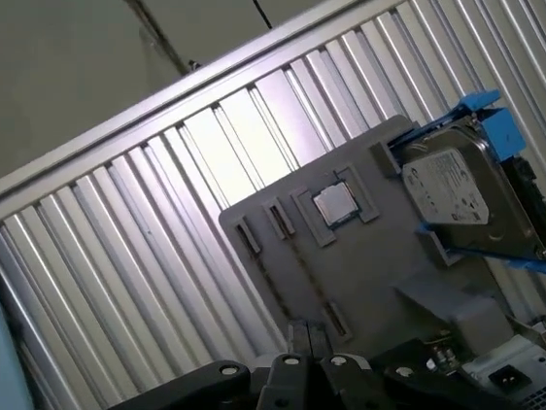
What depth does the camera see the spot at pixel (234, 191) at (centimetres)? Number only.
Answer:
37.4
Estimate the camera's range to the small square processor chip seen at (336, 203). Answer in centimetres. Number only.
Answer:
35.5
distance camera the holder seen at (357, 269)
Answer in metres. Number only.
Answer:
0.365
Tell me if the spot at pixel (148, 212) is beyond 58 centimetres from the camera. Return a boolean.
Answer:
false
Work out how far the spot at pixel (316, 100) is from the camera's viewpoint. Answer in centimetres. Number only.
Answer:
37.5
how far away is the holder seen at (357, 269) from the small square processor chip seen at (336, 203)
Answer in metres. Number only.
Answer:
0.068
